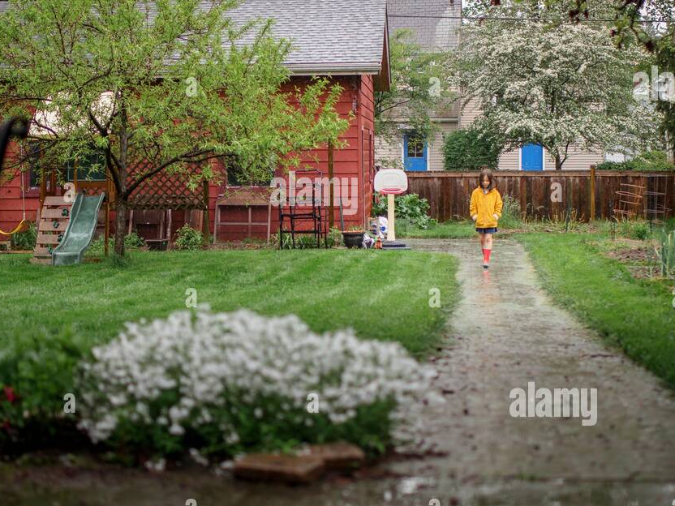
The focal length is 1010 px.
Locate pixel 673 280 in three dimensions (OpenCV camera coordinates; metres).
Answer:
(3.73, 0.31, 11.28)

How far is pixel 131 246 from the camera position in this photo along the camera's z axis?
18.1 metres

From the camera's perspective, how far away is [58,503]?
3.88m

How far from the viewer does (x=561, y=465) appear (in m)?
4.41

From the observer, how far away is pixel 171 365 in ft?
15.1

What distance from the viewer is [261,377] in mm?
4448

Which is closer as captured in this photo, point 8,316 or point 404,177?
point 8,316

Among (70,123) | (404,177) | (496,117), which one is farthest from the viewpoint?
(496,117)

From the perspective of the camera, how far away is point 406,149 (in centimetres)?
3584

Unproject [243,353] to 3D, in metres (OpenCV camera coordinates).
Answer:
(-0.42, 0.45, 4.49)

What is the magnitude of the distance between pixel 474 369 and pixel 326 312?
235 centimetres

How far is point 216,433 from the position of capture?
4.45 meters

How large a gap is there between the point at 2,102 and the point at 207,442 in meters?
10.5

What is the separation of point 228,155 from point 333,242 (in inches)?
154

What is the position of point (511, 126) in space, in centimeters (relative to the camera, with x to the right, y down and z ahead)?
(470, -343, 2724)

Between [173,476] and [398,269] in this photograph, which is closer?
[173,476]

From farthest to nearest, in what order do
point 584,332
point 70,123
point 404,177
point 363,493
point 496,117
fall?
point 496,117, point 404,177, point 70,123, point 584,332, point 363,493

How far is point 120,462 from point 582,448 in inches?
82.9

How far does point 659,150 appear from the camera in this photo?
2870 cm

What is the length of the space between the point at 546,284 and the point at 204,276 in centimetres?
419

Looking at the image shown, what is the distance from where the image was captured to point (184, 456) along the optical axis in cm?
445

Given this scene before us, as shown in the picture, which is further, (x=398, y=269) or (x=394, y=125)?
(x=394, y=125)

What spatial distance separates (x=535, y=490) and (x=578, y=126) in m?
23.9
